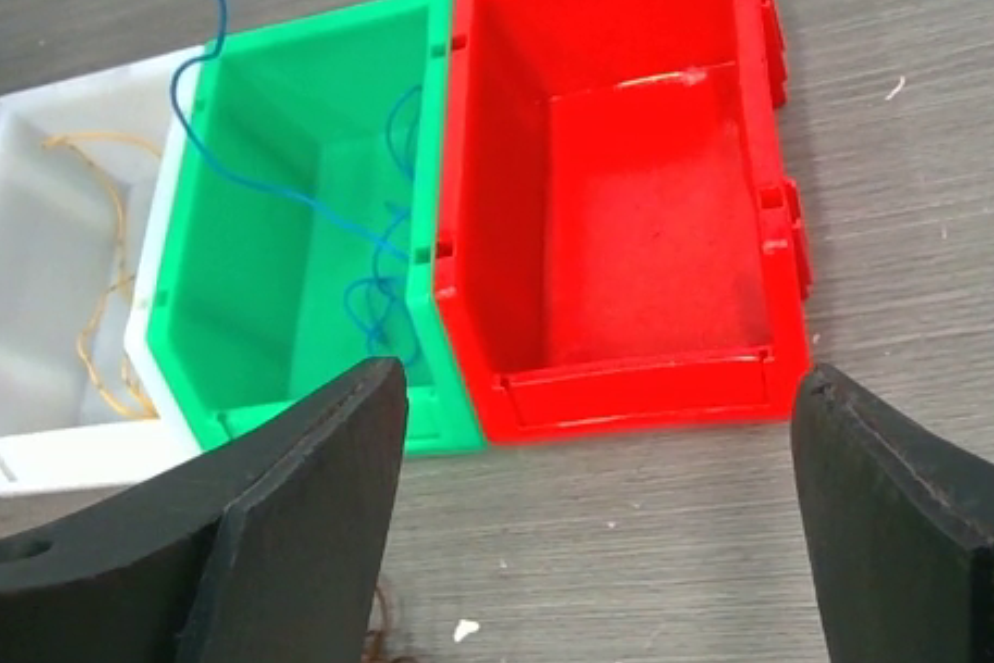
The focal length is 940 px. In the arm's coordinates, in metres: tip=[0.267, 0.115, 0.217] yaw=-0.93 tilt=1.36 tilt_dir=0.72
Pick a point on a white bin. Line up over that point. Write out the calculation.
White bin: at (35, 431)
Spot straight below the gripper: (799, 577)
Error right in the picture ~ -0.335 m
Error up in the picture ~ 0.078 m
Picture right, in the arm's axes = (cos(yaw), sin(yaw)) = (cos(-0.93), sin(-0.93)) = (0.598, -0.802)
Picture up, in the arm's axes = (-sin(yaw), cos(yaw)) = (0.802, 0.598)
Move = error right * picture right + error up * picture up = -0.335 * (0.598, -0.802) + 0.078 * (0.802, 0.598) = (-0.138, 0.315) m
Goal = tip + move = (0.267, 0.115) + (-0.138, 0.315) = (0.129, 0.430) m
Length of the move = sqrt((-0.138)**2 + 0.315**2) = 0.344 m
Lined up before the move (within 0.02 m)? 0.344 >= 0.02, so no
